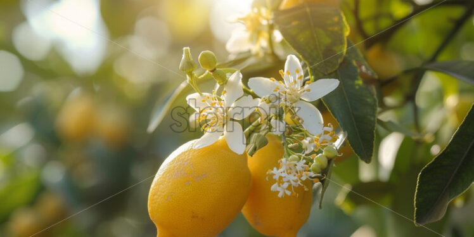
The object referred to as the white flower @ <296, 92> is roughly 4.4 cm long.
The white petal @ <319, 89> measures 0.9 cm across.
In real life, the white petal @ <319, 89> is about 2.3 cm long.
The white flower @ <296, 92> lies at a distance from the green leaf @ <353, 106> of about 3.6 cm.
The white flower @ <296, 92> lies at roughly 35.2 cm from the camera.
